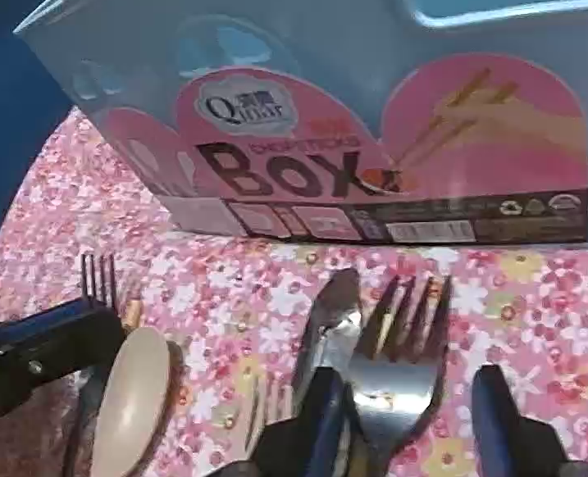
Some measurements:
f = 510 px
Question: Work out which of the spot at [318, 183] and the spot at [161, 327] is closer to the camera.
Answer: the spot at [318, 183]

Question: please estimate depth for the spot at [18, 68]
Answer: around 50.6 centimeters

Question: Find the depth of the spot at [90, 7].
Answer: around 11.9 centimeters

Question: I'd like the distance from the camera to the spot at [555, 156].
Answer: around 10.7 centimeters

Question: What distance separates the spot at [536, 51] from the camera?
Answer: around 8.7 centimeters

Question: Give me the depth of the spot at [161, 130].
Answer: around 15.7 centimeters

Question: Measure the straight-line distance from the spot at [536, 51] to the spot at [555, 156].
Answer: around 3.0 centimeters

